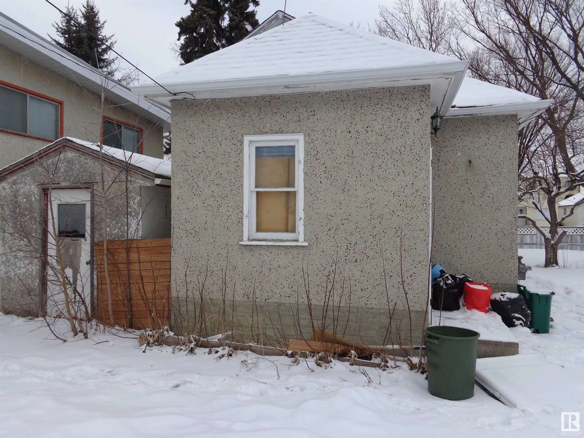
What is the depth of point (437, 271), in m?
6.164
